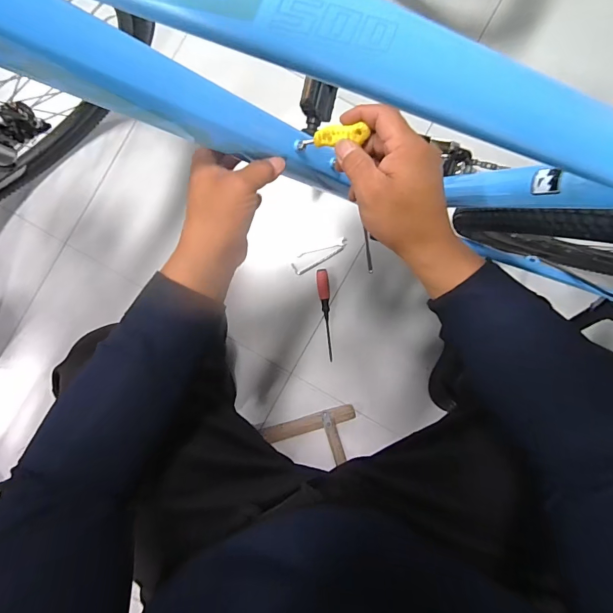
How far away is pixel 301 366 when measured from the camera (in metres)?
0.886

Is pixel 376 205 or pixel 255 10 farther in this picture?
pixel 376 205

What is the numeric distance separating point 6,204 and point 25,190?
0.178ft

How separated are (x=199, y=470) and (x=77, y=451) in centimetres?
15.3

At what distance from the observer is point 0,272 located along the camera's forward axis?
2.887 feet

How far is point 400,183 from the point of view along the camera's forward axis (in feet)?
1.027

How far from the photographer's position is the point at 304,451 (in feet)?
3.072

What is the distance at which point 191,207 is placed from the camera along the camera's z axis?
0.338 metres

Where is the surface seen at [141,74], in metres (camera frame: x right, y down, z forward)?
(-0.111, -0.156, 0.252)

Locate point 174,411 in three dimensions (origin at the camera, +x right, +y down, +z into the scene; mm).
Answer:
(-123, 97, 370)

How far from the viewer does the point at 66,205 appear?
2.881ft

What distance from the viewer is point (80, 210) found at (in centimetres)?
88.3

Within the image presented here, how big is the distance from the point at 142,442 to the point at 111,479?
1.43 inches

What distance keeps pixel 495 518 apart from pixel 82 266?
92.0 centimetres

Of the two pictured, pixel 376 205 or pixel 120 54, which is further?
pixel 376 205

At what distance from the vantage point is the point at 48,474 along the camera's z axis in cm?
30.2

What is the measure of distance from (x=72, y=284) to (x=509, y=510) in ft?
3.082

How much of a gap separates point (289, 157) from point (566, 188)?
9.31 inches

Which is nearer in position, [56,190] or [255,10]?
[255,10]

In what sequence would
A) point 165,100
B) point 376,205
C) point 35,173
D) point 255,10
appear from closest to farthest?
1. point 255,10
2. point 165,100
3. point 376,205
4. point 35,173

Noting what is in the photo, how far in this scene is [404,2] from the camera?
2.920 feet

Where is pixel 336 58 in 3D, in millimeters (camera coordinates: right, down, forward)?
(11, -97, 148)

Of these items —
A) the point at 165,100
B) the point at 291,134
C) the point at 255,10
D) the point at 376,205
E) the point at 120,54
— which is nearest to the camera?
the point at 255,10
